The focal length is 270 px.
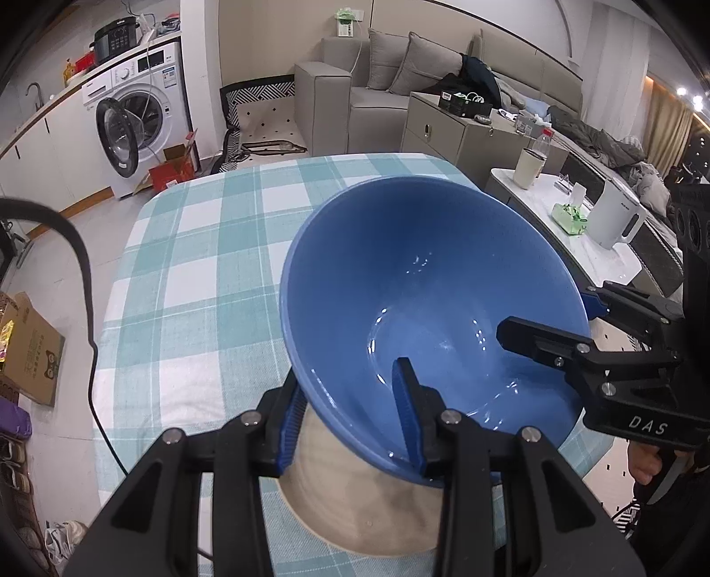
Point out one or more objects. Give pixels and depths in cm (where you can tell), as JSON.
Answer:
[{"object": "beige plate", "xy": [355, 506], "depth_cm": 17.2}, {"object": "large blue bowl", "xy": [425, 283], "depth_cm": 18.7}, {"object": "sofa", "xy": [378, 88], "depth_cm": 141.0}, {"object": "white side table", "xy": [592, 257]}]

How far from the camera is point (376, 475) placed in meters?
0.189

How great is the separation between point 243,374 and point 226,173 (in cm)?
42.4

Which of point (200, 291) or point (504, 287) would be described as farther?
point (200, 291)

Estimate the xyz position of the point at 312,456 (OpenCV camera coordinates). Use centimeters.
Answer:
(-3.4, 13.3, 19.4)

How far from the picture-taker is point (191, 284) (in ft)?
1.014

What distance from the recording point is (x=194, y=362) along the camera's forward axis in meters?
0.249

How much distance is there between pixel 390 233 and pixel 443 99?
95.0 centimetres

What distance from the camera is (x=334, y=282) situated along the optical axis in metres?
0.144

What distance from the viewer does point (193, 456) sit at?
0.063 m

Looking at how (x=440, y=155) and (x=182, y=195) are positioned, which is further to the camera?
(x=440, y=155)

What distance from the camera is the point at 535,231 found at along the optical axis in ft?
0.483

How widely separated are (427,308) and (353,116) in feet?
4.363

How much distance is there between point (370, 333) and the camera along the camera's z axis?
0.551ft

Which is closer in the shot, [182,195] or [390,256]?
[390,256]

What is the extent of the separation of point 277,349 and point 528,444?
24.8cm

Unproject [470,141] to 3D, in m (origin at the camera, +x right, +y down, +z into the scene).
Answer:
(0.406, -0.534, 0.773)

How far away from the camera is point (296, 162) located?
20.00 inches
